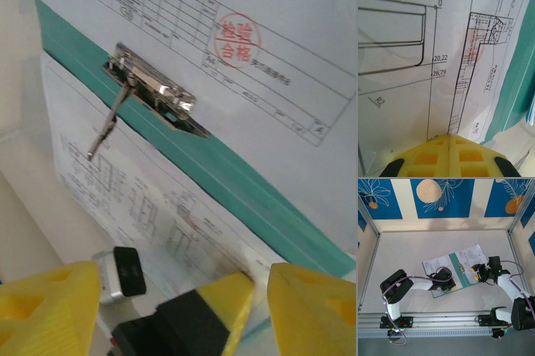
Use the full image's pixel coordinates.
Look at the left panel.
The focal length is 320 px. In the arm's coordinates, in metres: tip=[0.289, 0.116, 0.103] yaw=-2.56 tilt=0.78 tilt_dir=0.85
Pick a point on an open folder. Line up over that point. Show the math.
Open folder: at (245, 178)
Spot straight below the gripper: (318, 151)
Offset right in the picture ≈ -0.036 m
Offset up in the picture ≈ -0.037 m
Picture right, in the arm's axes = (cos(yaw), sin(yaw)) = (cos(-2.56), sin(-2.56)) = (-0.836, -0.549)
Picture up, in the arm's axes = (-sin(yaw), cos(yaw)) = (0.549, -0.836)
Move = offset right × picture right + offset up × picture up = -0.036 × (-0.836, -0.549) + (-0.037) × (0.549, -0.836) = (0.010, 0.051) m
Goal = tip + move = (0.289, 0.116) + (0.010, 0.051) = (0.299, 0.167) m
Distance to move = √(0.010² + 0.051²) = 0.052 m
Lined up to begin with (within 0.02 m)? 0.052 ≥ 0.02, so no
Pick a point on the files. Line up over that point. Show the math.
Files: at (325, 131)
Spot straight below the gripper: (318, 151)
Offset right in the picture ≈ 0.000 m
Offset up in the picture ≈ 0.012 m
Picture right, in the arm's axes = (cos(yaw), sin(yaw)) = (cos(-2.56), sin(-2.56)) = (-0.836, -0.549)
Picture up, in the arm's axes = (-sin(yaw), cos(yaw)) = (0.549, -0.836)
Move = offset right × picture right + offset up × picture up = 0.000 × (-0.836, -0.549) + 0.012 × (0.549, -0.836) = (0.007, -0.010) m
Goal = tip + move = (0.289, 0.116) + (0.007, -0.010) = (0.296, 0.106) m
Distance to move = √(0.007² + (-0.010)²) = 0.012 m
Lined up to begin with (within 0.02 m)? 0.012 < 0.02, so yes
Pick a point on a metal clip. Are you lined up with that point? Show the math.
Metal clip: at (153, 91)
Spot straight below the gripper: (318, 151)
Offset right in the picture ≈ -0.112 m
Offset up in the picture ≈ -0.005 m (measured in the arm's xy plane; from this camera angle, the point appears above the landing spot)
Picture right, in the arm's axes = (cos(yaw), sin(yaw)) = (cos(-2.56), sin(-2.56)) = (-0.836, -0.549)
Picture up, in the arm's axes = (-sin(yaw), cos(yaw)) = (0.549, -0.836)
Move = offset right × picture right + offset up × picture up = -0.112 × (-0.836, -0.549) + (-0.005) × (0.549, -0.836) = (0.091, 0.066) m
Goal = tip + move = (0.289, 0.116) + (0.091, 0.066) = (0.380, 0.182) m
Distance to move = √(0.091² + 0.066²) = 0.112 m
Lined up (within 0.02 m)? 0.112 ≥ 0.02, so no
